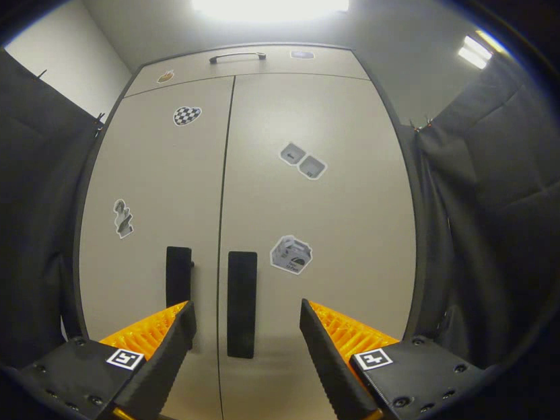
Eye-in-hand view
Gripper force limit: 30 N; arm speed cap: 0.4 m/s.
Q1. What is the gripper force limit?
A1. The gripper force limit is 30 N.

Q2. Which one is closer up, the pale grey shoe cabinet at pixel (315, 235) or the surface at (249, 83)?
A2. pale grey shoe cabinet at pixel (315, 235)

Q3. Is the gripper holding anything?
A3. No, the gripper is open and doesn't appear to be holding anything.

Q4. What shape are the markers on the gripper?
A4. Square

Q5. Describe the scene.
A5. A pale cabinet with two tall doors stands between dark fabric curtains, with a bright light overhead. Several stickers are on its front, and there are black vertical handles near the middle. Two gripper fingers with orange pads and black-and-white markers reach in from the bottom.

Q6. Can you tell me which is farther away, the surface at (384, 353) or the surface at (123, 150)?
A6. surface at (123, 150)

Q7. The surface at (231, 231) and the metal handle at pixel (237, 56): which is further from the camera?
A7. metal handle at pixel (237, 56)

